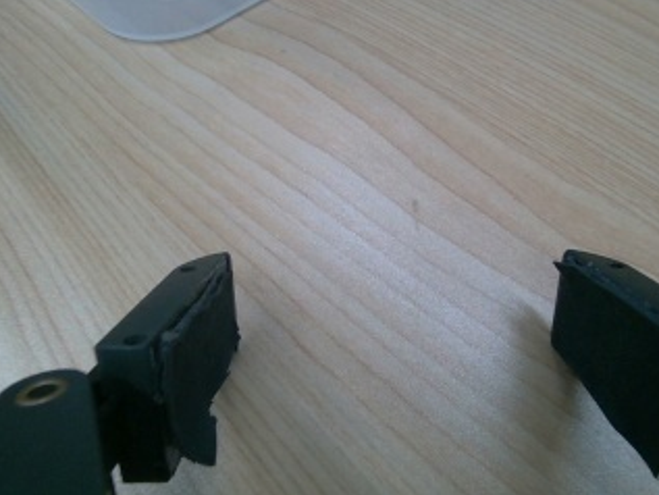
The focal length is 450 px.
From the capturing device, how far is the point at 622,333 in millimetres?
68

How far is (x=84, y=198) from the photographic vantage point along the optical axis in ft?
0.422

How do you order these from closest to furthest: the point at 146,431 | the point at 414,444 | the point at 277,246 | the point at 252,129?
1. the point at 146,431
2. the point at 414,444
3. the point at 277,246
4. the point at 252,129

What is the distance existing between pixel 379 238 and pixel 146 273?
0.059 metres

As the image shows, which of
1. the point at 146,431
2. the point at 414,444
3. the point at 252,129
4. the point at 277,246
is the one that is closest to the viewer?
the point at 146,431

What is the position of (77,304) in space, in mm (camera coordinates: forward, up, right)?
(112, -14, -61)

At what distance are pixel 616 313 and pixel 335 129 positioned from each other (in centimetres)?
9.3

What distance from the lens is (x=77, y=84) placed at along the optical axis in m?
0.152

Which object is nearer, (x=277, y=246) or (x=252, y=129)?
(x=277, y=246)

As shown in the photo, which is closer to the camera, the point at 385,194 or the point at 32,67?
the point at 385,194

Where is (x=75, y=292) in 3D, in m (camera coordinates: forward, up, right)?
(0.114, -0.011, -0.062)

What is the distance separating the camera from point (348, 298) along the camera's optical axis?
0.110m

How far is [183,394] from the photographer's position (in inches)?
2.61

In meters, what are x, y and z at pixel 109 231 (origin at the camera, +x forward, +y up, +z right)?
(0.123, 0.004, -0.058)

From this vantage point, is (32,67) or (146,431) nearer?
(146,431)

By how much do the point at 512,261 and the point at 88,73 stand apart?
0.147 metres

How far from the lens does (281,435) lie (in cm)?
9.5

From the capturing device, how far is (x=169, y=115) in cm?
14.3

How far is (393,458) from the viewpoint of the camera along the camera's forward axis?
91 mm

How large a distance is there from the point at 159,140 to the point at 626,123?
0.465ft

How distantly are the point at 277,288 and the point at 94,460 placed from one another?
65 millimetres

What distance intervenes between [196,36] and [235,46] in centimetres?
1.6

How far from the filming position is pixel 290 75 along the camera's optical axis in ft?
0.489
